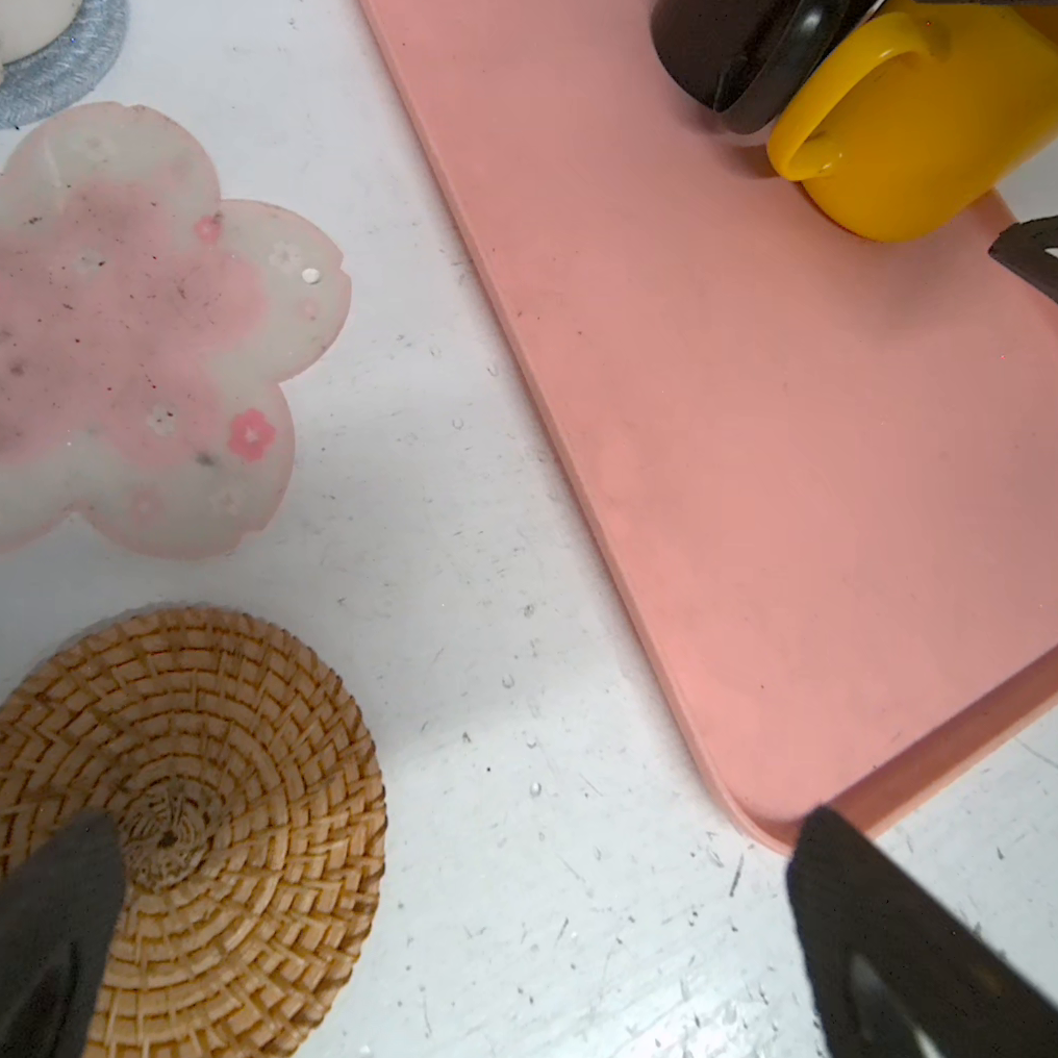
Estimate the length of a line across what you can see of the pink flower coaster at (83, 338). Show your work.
Physical span: about 13.9 cm
Edge pixels: (79, 105), (81, 517)
Apparent span = sqrt((81 - 79)^2 + (517 - 105)^2) = 412 px
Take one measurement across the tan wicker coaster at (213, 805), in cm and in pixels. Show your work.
Physical span: about 10.8 cm
Edge pixels: (12, 691), (338, 996)
Apparent span = sqrt((338 - 12)^2 + (996 - 691)^2) = 446 px
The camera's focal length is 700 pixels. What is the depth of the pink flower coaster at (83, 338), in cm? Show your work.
Depth = focal length * physical span / apparent span = 700 * 13.9 / 412 = 23.6 cm
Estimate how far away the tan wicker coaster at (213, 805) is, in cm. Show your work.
Depth = focal length * physical span / apparent span = 700 * 10.8 / 446 = 17.0 cm
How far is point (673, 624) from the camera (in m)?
0.232
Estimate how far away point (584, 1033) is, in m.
0.188
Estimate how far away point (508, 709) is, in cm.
21.2
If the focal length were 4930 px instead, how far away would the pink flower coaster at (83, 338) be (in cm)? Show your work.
Depth = focal length * physical span / apparent span = 4930 * 13.9 / 412 = 166.3 cm
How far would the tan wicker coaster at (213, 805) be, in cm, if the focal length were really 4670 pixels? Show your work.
Depth = focal length * physical span / apparent span = 4670 * 10.8 / 446 = 113.1 cm
